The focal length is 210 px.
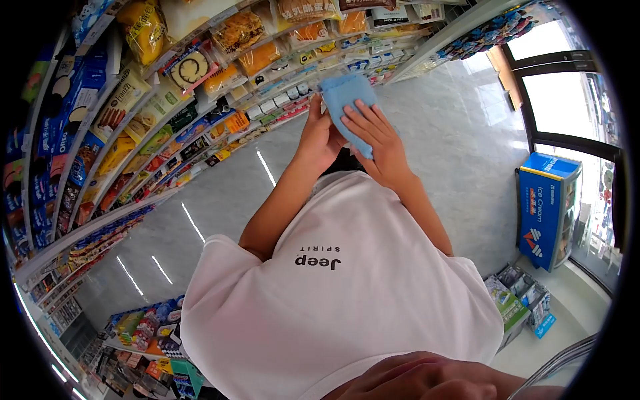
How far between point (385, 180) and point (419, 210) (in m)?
0.102

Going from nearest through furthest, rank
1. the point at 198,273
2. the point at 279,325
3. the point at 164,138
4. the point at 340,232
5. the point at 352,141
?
the point at 279,325 < the point at 198,273 < the point at 340,232 < the point at 352,141 < the point at 164,138

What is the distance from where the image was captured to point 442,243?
1.255 ft

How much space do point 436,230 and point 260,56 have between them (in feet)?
2.019

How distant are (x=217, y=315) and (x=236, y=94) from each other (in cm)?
68.5

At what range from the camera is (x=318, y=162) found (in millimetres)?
349

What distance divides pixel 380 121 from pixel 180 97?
0.475 meters

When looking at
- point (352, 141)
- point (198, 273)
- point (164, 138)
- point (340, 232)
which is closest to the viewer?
point (198, 273)

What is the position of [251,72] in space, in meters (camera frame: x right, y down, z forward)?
(-0.173, -0.358, 0.464)

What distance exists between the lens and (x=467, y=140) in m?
1.360

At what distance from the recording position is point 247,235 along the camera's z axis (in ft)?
1.244

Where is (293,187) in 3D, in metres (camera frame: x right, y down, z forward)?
(-0.036, -0.025, 0.356)

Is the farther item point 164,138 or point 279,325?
point 164,138

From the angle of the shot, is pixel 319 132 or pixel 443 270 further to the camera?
pixel 319 132

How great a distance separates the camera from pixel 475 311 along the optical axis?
17.5 cm

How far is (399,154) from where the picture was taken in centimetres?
33.0

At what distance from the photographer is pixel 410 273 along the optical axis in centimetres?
21.4

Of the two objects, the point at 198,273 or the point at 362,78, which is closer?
the point at 198,273

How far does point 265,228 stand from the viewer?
0.362 m

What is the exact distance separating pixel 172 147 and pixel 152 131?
328mm

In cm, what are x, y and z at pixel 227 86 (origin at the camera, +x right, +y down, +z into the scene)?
(-24.7, -32.7, 47.2)

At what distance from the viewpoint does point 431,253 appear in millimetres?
245

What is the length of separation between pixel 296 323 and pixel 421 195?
33.2cm
